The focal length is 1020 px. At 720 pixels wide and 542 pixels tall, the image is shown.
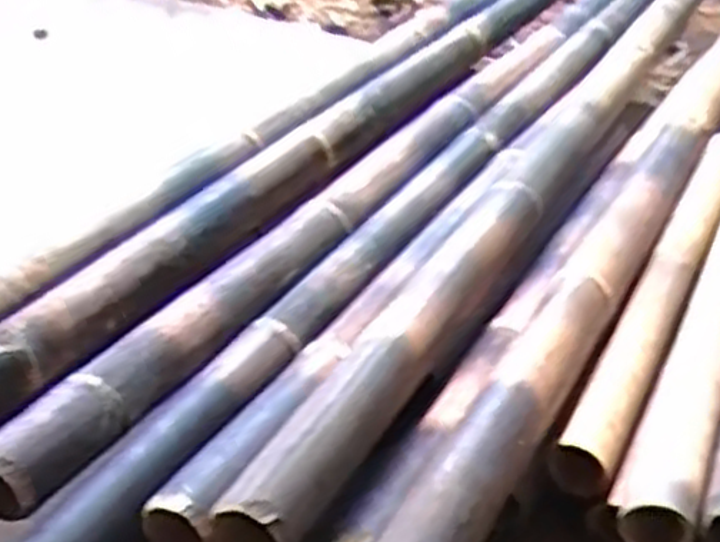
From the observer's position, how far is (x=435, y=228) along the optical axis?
1088mm

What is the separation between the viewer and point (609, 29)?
63.53 inches

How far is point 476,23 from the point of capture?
162.8cm

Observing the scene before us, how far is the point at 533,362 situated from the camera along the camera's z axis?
0.815m

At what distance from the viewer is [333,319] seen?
0.936m

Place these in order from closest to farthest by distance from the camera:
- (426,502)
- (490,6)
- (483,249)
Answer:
(426,502) < (483,249) < (490,6)

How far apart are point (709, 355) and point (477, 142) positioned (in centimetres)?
48.2

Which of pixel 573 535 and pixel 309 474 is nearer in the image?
pixel 309 474

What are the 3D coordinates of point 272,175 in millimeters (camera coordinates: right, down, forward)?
(-99, -108, 1165)

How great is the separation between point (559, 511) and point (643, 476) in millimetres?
79

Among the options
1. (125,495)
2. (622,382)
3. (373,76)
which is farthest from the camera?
(373,76)

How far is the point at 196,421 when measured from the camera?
822 millimetres

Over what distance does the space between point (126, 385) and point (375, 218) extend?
0.387m

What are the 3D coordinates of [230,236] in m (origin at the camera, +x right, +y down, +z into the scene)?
(-0.130, -0.034, 1.039)

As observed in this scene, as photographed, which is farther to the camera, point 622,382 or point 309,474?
point 622,382

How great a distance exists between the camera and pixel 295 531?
0.676 meters

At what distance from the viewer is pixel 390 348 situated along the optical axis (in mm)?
826

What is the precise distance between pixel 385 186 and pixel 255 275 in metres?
0.257

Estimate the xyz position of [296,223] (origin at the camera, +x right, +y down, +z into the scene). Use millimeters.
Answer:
(-67, -50, 1089)

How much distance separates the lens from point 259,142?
3.970 feet

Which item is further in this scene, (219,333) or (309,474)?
(219,333)

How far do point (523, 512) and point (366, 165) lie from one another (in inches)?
20.99

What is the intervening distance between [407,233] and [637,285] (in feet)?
0.817
